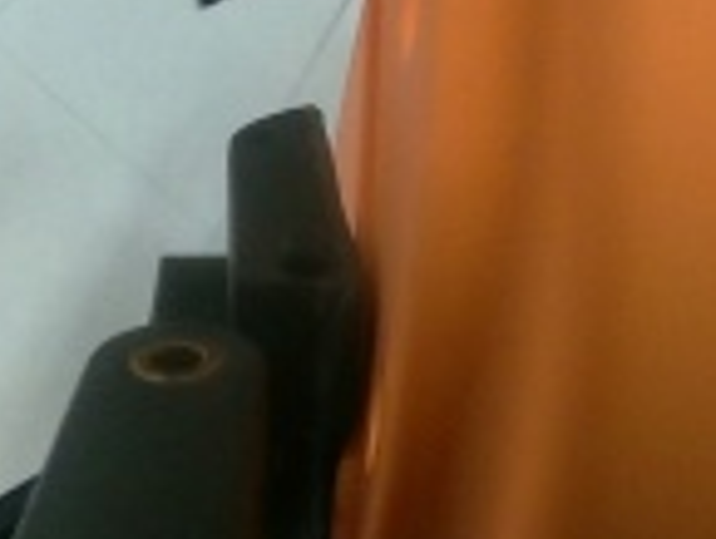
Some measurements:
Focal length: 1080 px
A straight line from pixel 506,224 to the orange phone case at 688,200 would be 0.01 m long.
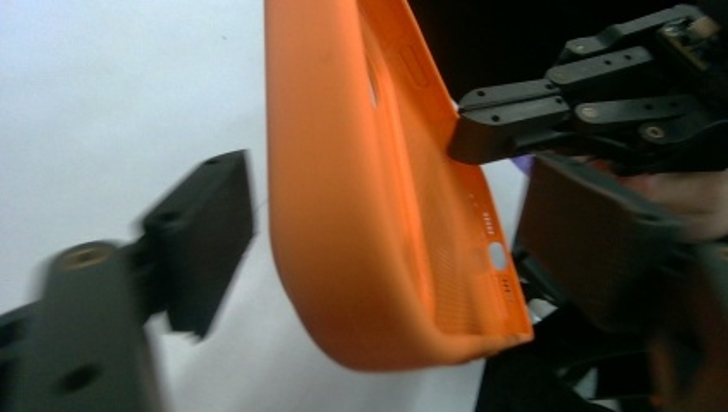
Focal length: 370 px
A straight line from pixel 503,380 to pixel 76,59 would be 0.37 m long.
